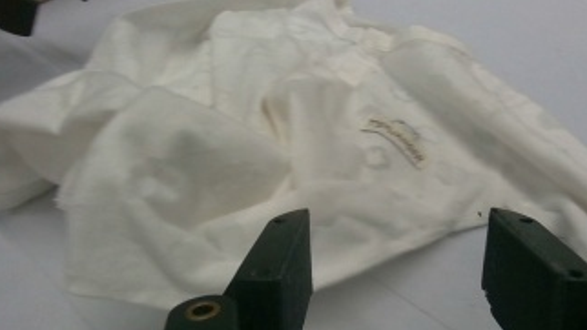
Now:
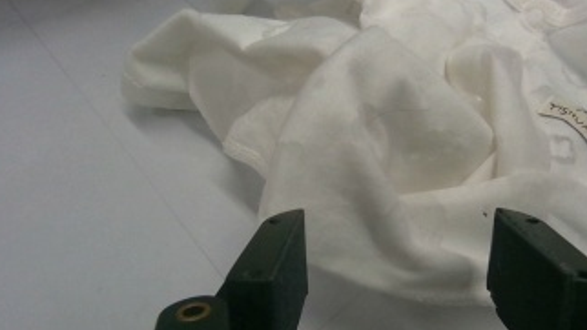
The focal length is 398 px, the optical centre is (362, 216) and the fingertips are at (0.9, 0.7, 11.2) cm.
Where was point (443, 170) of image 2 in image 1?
[249, 193]
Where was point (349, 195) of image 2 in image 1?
[138, 240]
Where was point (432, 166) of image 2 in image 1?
[238, 192]
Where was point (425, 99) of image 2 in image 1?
[214, 140]
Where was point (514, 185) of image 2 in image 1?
[302, 196]
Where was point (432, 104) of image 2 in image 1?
[223, 143]
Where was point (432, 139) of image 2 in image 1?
[230, 171]
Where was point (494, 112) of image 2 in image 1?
[291, 137]
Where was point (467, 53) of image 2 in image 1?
[277, 89]
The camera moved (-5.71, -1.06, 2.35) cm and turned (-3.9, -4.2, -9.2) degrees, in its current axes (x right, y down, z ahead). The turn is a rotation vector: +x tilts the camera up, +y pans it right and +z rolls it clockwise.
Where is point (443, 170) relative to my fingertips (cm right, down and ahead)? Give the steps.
In image 1: (249, 193)
Lens distortion: small
Without the rotation = (249, 193) rotated by (3.9, 4.2, 9.2) degrees = (286, 151)
Disparity in x = 286 − 443 = -157 px
Pixels from centre = 286 − 362 = -76 px
Depth = (focal length × move right − pixels from centre × move ahead) / disparity = (398 × (-5.71) − (-76) × 2.35) / (-157) = (-2272.58 − (-178.6)) / (-157) = -2093.98 / (-157) = 13.3 cm
Right of the camera = (x − centre x) × depth / focal length = (443 − 362) × 13.3 / 398 = 2.7 cm
Down from the camera = (y − centre y) × depth / focal length = (170 − 216) × 13.3 / 398 = -1.5 cm
Offset = (right, down, depth) − fingertips = (2.7, -1.5, 13.3) − (0.9, 0.7, 11.2) = (1.8, -2.2, 2.1) cm
Between the fingers? no
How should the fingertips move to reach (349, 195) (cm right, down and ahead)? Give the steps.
In image 1: (138, 240)
Lens distortion: small
Without the rotation = (138, 240) rotated by (3.9, 4.2, 9.2) degrees = (176, 180)
Disparity in x = 176 − 349 = -173 px
Pixels from centre = 176 − 362 = -186 px
Depth = (focal length × move right − pixels from centre × move ahead) / disparity = (398 × (-5.71) − (-186) × 2.35) / (-173) = (-2272.58 − (-437.1)) / (-173) = -1835.48 / (-173) = 10.6 cm
Right of the camera = (x − centre x) × depth / focal length = (349 − 362) × 10.6 / 398 = -0.3 cm
Down from the camera = (y − centre y) × depth / focal length = (195 − 216) × 10.6 / 398 = -0.6 cm
Offset = (right, down, depth) − fingertips = (-0.3, -0.6, 10.6) − (0.9, 0.7, 11.2) = (-1.2, -1.3, -0.6) cm
Between the fingers? maybe
